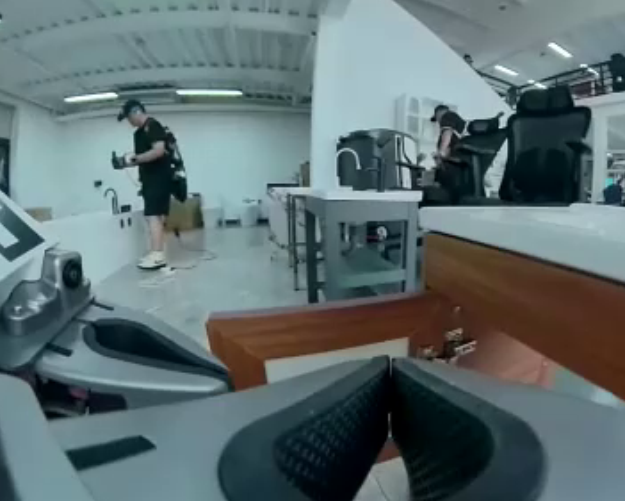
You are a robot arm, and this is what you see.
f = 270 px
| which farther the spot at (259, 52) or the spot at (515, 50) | the spot at (515, 50) |
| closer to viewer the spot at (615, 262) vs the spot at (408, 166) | the spot at (615, 262) |
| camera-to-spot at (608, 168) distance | 3.24 m |
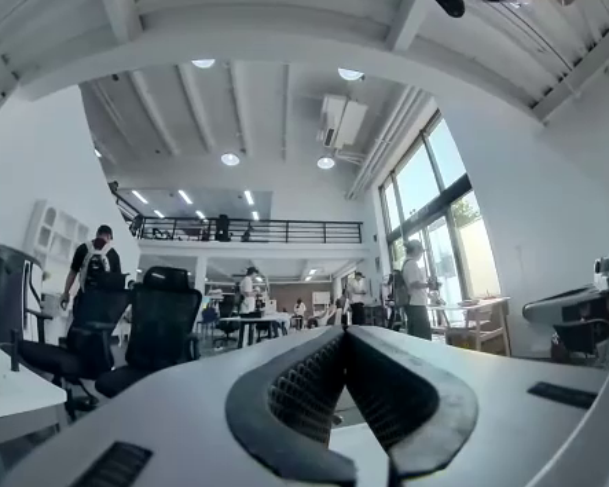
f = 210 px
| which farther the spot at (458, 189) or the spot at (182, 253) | the spot at (182, 253) |
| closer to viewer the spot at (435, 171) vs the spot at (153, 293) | the spot at (153, 293) |
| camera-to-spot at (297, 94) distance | 4.79 m |
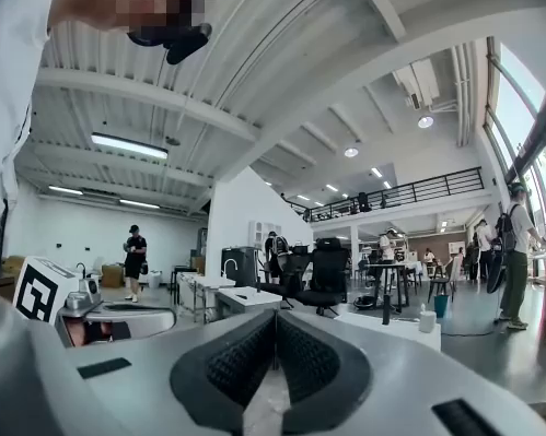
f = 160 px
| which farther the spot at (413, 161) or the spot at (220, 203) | the spot at (413, 161) |
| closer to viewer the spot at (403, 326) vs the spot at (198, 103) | the spot at (403, 326) |
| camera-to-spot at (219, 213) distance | 3.25 m |
